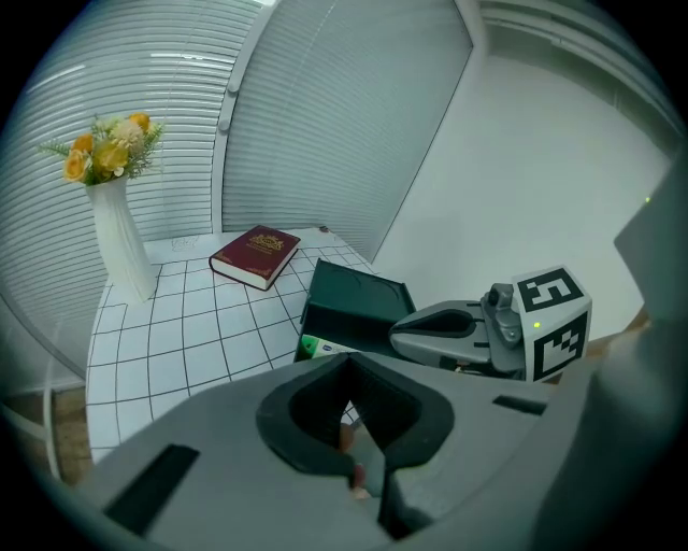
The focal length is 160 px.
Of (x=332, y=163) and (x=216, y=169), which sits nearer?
(x=216, y=169)

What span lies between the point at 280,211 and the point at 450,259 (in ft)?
3.251

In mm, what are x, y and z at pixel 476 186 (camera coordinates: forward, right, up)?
(721, 757, 511)

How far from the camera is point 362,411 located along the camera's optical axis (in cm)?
8.6

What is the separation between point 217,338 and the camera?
0.754ft

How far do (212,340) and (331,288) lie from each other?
0.244 m

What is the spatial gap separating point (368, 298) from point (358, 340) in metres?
0.095

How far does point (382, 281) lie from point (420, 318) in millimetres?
241

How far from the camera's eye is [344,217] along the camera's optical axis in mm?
843

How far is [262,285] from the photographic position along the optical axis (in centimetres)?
34.0

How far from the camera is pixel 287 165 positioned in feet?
1.608

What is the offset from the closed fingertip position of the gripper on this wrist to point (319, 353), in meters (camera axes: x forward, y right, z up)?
(0.111, -0.046, -0.061)

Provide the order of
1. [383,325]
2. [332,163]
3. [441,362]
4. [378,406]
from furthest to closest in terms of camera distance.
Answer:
[332,163]
[383,325]
[441,362]
[378,406]

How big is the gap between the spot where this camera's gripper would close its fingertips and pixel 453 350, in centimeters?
9.4

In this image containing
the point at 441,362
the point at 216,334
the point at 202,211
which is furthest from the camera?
the point at 202,211

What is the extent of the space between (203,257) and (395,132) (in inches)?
37.81

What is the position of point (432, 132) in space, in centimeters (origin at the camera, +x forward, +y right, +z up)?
(77.4, 55.9, 91.8)

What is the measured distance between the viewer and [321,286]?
32.6 centimetres

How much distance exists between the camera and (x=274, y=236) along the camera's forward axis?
464 mm

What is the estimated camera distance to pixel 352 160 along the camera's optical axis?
0.632 m

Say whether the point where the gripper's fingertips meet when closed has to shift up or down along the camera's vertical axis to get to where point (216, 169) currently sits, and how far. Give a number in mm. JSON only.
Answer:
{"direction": "up", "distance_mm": 356}

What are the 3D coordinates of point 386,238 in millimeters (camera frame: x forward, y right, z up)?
(1250, 321, 290)

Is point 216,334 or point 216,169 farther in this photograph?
point 216,169

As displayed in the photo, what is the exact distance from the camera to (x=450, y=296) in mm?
951

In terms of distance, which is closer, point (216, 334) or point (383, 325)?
point (216, 334)

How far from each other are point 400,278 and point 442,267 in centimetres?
33.1

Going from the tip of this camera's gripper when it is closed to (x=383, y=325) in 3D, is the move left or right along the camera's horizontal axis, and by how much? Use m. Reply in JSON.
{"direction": "right", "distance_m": 0.069}
